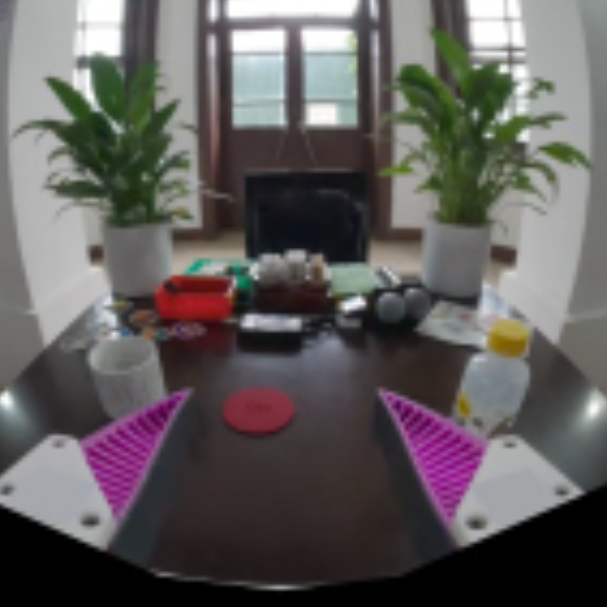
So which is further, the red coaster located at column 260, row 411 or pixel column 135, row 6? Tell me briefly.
Pixel column 135, row 6 sits farther back.

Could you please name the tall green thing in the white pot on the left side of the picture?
A leafy potted plant.

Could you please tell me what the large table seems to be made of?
It seems to be made of dark, polished wood.

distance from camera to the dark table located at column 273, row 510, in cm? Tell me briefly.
32.7 cm, roughly.

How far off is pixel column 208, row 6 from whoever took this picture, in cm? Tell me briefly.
It's 260.3 cm away.

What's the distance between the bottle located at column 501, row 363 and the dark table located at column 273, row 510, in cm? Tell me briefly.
About 25.1 cm, straight-line.

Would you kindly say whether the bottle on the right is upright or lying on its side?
The bottle is standing upright.

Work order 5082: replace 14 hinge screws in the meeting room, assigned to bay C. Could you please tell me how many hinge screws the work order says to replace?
The work order says to replace 14 hinge screws.

